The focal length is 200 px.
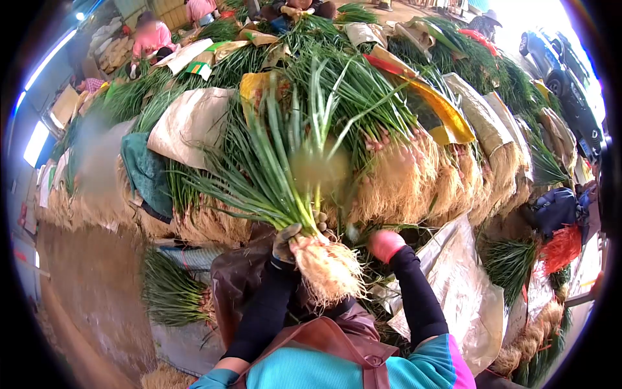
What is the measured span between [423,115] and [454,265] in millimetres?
616

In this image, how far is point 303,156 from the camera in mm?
431

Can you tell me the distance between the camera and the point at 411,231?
74.1cm

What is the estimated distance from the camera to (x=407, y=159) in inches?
17.51

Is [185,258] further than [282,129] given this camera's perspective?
Yes

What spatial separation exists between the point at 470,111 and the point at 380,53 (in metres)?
0.481

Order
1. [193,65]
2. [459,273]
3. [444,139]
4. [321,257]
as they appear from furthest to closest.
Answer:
1. [193,65]
2. [459,273]
3. [444,139]
4. [321,257]

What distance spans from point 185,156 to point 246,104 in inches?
10.73

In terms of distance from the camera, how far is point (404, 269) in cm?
35.0

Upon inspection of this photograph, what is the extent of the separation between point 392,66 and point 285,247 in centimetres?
68.3

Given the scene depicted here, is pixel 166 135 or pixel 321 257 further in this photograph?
pixel 166 135

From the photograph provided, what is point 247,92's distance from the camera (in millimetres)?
587

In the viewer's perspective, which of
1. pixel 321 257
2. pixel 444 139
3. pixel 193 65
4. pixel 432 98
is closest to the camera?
pixel 321 257

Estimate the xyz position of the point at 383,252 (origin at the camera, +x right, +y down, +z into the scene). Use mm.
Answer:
(163, 143, 414)

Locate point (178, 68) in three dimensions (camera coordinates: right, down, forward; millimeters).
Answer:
(-844, -761, 880)

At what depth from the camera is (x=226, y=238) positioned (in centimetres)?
69.0

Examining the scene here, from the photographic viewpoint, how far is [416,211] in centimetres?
52.8

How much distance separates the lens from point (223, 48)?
36.98 inches

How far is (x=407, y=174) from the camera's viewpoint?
454 millimetres

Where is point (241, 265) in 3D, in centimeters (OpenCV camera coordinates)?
(-15.6, 17.2, 40.8)

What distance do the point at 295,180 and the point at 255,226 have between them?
8.14 inches

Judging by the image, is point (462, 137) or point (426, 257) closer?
point (462, 137)

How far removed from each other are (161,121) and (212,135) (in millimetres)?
274
